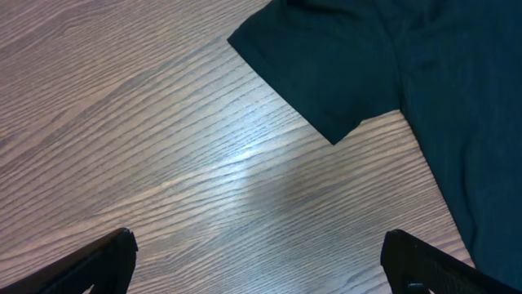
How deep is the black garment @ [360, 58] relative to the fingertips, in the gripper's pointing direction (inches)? 8.3 inches
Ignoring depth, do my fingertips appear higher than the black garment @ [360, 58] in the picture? no
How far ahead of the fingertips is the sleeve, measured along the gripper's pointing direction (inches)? 8.6 inches
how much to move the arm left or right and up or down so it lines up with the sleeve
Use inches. right by 2.2 inches / up by 2.1 inches
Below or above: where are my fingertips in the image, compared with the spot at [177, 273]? above
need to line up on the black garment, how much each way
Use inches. right by 4.0 inches / up by 1.6 inches
